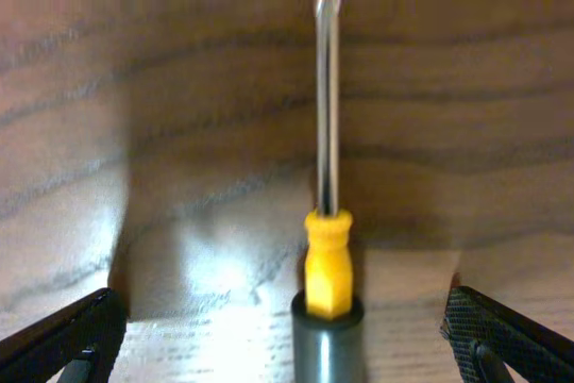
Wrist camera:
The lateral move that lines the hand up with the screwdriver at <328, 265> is 0.5 in right.
